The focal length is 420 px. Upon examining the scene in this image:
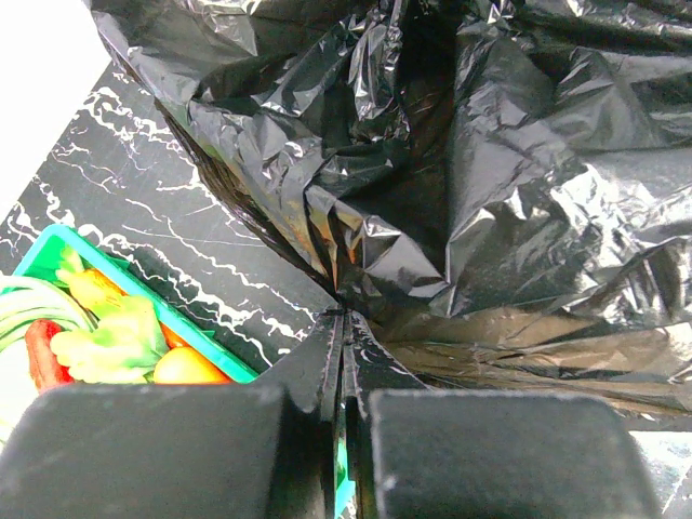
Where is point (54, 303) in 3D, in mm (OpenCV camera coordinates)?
(-277, 38, 395)

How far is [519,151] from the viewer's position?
0.256ft

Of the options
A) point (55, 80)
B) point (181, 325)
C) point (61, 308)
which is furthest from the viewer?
point (55, 80)

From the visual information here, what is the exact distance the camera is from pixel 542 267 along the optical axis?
7.9cm

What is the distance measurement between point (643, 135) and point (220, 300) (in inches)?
15.52

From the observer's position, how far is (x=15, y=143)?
0.468m

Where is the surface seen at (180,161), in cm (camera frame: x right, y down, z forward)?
(-18.3, -11.2, 46.0)

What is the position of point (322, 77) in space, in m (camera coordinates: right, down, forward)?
(-0.008, -0.057, 0.129)

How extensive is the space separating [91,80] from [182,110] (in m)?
0.500

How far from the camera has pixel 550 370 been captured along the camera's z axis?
10.6 cm

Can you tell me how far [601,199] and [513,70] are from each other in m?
0.040

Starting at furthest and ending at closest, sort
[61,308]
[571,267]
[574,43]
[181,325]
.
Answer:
[61,308], [181,325], [574,43], [571,267]

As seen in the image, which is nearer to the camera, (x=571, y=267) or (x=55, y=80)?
(x=571, y=267)

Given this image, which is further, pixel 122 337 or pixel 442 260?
pixel 122 337

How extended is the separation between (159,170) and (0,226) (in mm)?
213

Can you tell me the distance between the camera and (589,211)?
0.073m

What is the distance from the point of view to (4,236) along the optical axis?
1.602ft

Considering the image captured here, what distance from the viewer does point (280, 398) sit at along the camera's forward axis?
1.32 inches

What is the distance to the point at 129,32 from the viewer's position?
118mm

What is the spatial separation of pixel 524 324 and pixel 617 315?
0.057 ft

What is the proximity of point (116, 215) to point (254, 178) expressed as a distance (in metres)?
0.429

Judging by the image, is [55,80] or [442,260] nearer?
[442,260]

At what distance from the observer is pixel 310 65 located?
0.129m
